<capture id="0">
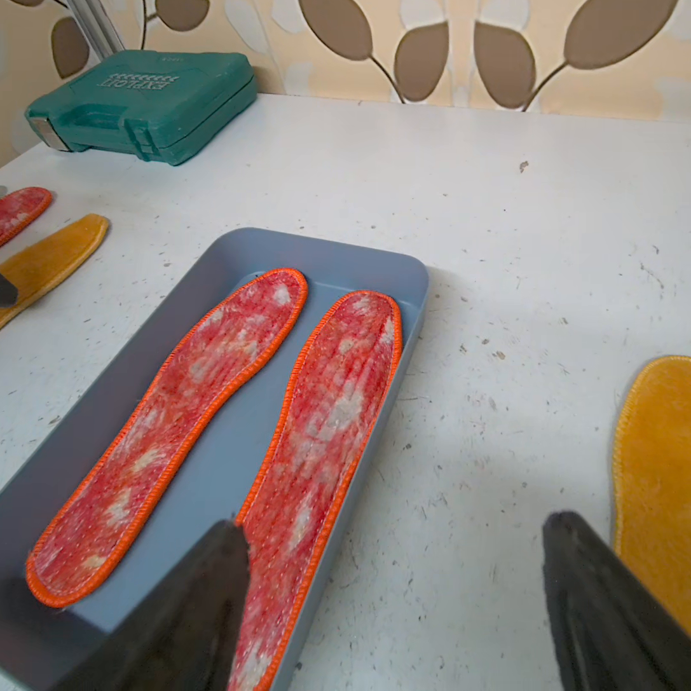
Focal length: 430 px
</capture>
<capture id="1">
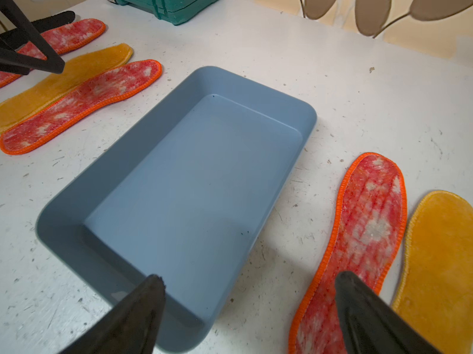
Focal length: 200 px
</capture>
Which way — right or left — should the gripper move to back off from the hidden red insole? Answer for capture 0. Right
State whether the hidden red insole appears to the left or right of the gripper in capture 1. Right
